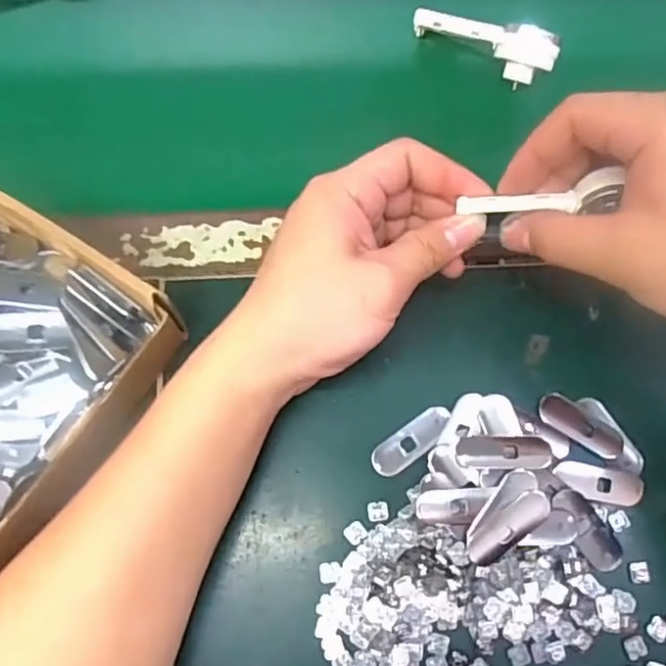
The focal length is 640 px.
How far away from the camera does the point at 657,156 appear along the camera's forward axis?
245 millimetres

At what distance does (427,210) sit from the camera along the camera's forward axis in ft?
1.102

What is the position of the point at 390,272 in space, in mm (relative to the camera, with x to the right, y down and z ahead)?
(26, -27, 291)

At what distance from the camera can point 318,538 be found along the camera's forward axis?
33.5 cm

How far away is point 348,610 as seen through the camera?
1.054ft

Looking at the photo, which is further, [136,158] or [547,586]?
[136,158]

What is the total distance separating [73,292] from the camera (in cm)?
32.6

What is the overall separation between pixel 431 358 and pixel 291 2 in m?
0.572

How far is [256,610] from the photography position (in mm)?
325

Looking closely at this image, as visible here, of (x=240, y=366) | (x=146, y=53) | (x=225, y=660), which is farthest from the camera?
(x=146, y=53)

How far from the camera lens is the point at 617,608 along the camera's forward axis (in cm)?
31.7

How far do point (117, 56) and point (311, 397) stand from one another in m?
0.587

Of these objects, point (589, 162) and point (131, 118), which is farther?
point (131, 118)

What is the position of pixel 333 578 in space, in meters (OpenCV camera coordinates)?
(0.000, 0.129, 0.328)

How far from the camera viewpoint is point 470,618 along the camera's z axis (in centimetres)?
31.8

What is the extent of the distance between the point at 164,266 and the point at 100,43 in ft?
1.635

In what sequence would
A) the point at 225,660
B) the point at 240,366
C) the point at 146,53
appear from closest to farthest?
the point at 240,366, the point at 225,660, the point at 146,53

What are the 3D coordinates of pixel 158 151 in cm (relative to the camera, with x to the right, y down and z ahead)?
(-21.6, -22.5, 82.1)

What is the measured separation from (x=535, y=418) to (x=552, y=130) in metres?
0.153

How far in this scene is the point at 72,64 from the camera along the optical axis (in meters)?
0.735

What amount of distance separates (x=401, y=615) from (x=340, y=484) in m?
0.074

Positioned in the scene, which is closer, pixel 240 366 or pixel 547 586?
pixel 240 366

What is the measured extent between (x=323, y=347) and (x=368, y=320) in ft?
0.079
